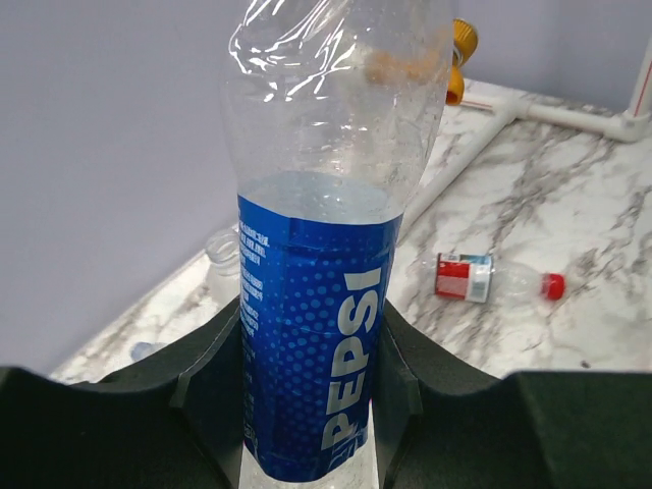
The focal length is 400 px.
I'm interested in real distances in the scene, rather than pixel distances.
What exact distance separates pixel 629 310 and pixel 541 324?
9.8 centimetres

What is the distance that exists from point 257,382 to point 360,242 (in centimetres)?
4.5

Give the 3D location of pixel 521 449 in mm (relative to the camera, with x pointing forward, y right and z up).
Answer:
(31, 15, -16)

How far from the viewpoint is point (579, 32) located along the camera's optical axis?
0.689 metres

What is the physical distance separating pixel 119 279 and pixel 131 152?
0.218 m

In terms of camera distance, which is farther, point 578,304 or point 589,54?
point 589,54

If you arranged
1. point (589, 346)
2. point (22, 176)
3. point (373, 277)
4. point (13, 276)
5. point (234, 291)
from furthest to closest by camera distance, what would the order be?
point (13, 276) > point (22, 176) > point (589, 346) > point (234, 291) > point (373, 277)

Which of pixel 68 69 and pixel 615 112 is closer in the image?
pixel 68 69

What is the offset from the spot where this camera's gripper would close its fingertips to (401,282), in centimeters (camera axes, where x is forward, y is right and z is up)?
(42.6, 11.1, -2.9)

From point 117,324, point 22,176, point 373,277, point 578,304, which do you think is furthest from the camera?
point 117,324

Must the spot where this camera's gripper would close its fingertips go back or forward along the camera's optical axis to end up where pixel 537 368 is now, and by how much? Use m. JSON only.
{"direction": "forward", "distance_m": 0.302}

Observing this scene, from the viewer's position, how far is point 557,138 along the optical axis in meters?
0.678

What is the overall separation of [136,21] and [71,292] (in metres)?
0.412

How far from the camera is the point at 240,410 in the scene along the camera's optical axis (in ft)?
0.274

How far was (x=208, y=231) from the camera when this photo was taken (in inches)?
29.24

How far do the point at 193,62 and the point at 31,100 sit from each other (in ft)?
0.710

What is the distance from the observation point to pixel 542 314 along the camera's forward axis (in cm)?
48.9

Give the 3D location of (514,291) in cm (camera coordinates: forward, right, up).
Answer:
(51.7, 24.1, -5.5)

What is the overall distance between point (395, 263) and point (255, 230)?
20.65 inches

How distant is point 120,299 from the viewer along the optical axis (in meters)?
0.684

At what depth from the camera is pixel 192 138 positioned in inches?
25.27

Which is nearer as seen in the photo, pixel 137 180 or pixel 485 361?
pixel 485 361

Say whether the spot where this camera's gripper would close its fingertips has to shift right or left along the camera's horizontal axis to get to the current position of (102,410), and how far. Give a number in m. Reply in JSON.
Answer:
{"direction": "left", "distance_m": 0.017}

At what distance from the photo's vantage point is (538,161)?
655 mm

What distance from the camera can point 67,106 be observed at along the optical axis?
51.4 centimetres

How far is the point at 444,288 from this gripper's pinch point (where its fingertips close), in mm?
390

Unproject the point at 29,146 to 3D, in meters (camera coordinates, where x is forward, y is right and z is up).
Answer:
(0.506, -0.385, 0.132)
